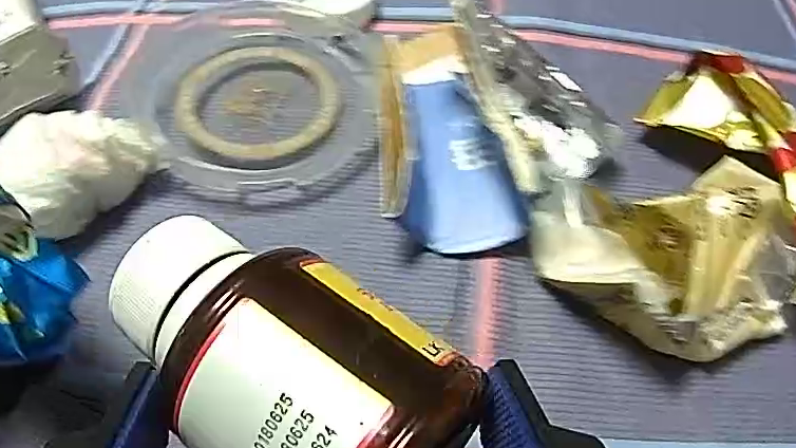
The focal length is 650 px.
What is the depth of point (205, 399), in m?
0.101
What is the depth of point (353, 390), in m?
0.094
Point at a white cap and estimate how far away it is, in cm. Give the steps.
Position in the image: (175, 247)
Edge pixels: (122, 332), (212, 222)
Apparent size = √((212 − 122)² + (332 − 222)²) = 142 px
True size ≈ 2.8 cm
Depth = focal length × true size ÷ apparent size = 650 × 2.8 ÷ 142 = 12.8 cm
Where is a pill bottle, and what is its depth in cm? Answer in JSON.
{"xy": [310, 395], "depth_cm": 9.5}
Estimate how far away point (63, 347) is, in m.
0.132
